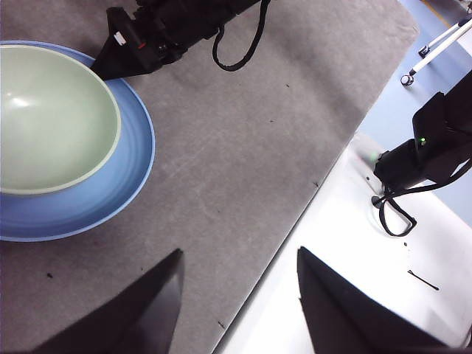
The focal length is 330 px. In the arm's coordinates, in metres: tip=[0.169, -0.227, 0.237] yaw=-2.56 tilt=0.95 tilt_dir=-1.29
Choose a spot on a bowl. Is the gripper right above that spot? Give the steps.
Bowl: pixel (61, 122)
Spot straight below the gripper: (149, 326)
Offset right in the picture ≈ -0.112 m
Offset up in the picture ≈ 0.175 m
Picture right, in the arm's axes = (cos(yaw), sin(yaw)) = (cos(-2.56), sin(-2.56)) = (-0.836, -0.549)
Picture up, in the arm's axes = (-sin(yaw), cos(yaw)) = (0.549, -0.836)
Move = offset right · picture right + offset up · picture up = -0.112 · (-0.836, -0.549) + 0.175 · (0.549, -0.836) = (0.190, -0.085) m
Goal = tip + move = (0.169, -0.227) + (0.190, -0.085) = (0.359, -0.312) m
Length of the move = √(0.190² + (-0.085)²) = 0.208 m
Lined up (within 0.02 m)? 0.208 ≥ 0.02, so no
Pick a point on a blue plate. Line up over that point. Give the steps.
Blue plate: pixel (69, 212)
Spot straight below the gripper: (149, 326)
Offset right in the picture ≈ -0.085 m
Offset up in the picture ≈ 0.088 m
Picture right, in the arm's axes = (cos(yaw), sin(yaw)) = (cos(-2.56), sin(-2.56)) = (-0.836, -0.549)
Picture up, in the arm's axes = (-sin(yaw), cos(yaw)) = (0.549, -0.836)
Move = offset right · picture right + offset up · picture up = -0.085 · (-0.836, -0.549) + 0.088 · (0.549, -0.836) = (0.119, -0.027) m
Goal = tip + move = (0.169, -0.227) + (0.119, -0.027) = (0.288, -0.254) m
Length of the move = √(0.119² + (-0.027)²) = 0.122 m
Lined up to begin with (within 0.02 m)? 0.122 ≥ 0.02, so no
